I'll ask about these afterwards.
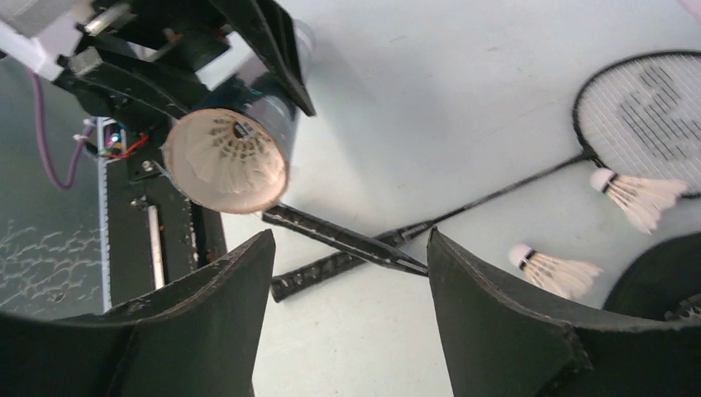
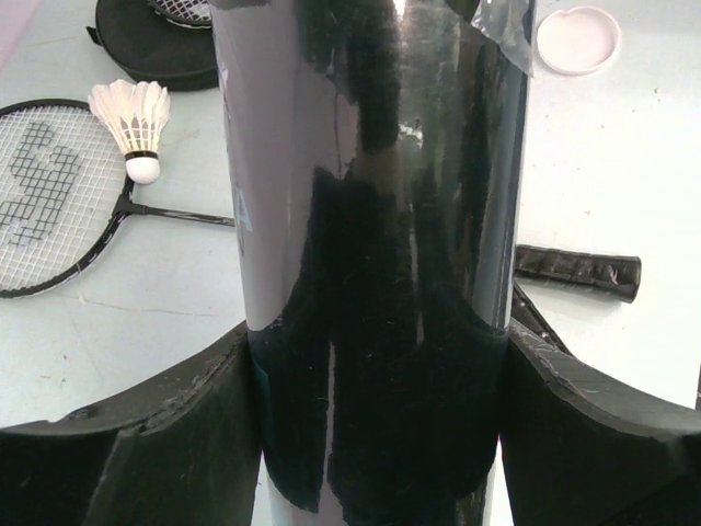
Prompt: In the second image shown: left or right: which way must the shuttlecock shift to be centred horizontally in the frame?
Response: right

